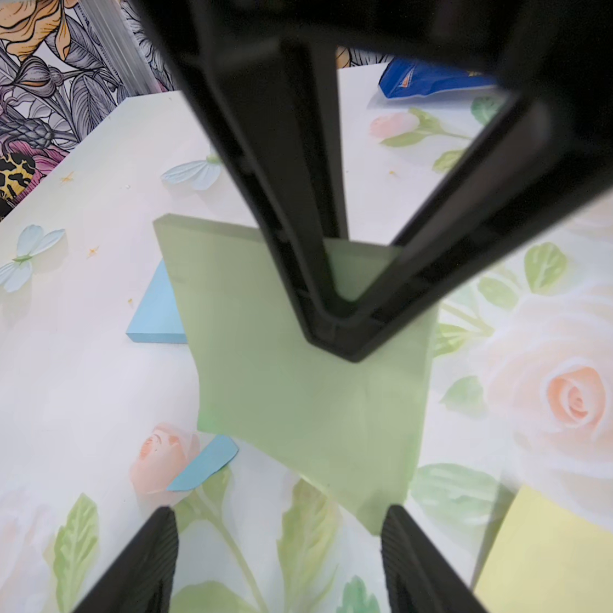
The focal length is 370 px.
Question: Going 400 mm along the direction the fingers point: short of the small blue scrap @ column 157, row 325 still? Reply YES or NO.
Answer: NO

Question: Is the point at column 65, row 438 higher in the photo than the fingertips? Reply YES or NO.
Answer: YES

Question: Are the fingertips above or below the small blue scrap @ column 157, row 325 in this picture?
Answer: below

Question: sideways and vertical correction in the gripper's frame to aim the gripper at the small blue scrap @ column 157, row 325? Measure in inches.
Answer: left 3.8 / down 1.7

